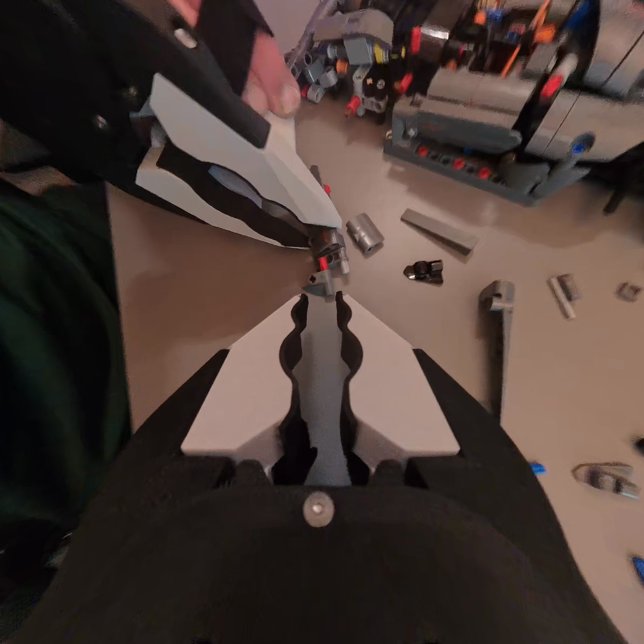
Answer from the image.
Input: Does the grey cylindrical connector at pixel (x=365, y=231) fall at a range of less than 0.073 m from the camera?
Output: No
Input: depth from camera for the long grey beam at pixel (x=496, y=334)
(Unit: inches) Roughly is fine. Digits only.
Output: 6
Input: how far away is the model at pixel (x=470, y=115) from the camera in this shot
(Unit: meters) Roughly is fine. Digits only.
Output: 0.14
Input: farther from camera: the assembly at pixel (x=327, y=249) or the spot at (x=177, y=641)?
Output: assembly at pixel (x=327, y=249)
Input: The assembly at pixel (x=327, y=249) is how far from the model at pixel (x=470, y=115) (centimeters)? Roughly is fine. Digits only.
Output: 10
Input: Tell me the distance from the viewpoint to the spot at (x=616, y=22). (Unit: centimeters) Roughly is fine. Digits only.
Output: 11
